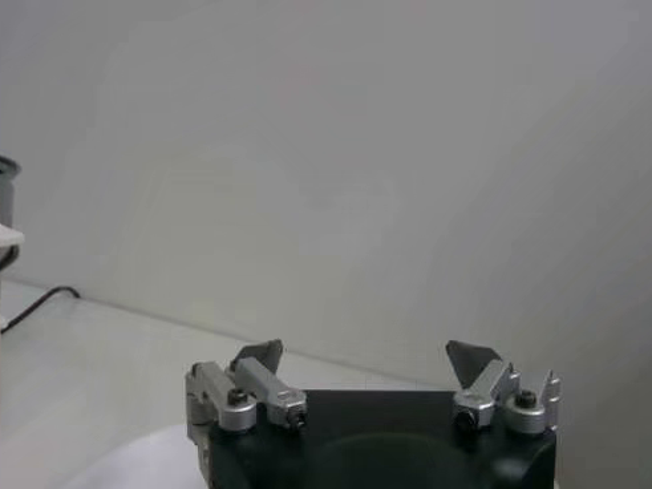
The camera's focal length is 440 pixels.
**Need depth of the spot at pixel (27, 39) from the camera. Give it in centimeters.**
~62.2 centimeters

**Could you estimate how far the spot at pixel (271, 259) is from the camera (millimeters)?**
~604 millimeters

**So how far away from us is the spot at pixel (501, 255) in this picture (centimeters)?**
~54.6 centimeters

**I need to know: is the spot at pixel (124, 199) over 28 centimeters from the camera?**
Yes

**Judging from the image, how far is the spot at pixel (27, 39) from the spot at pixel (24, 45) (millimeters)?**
~10 millimeters

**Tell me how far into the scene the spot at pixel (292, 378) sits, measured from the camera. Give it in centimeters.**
~55.1 centimeters

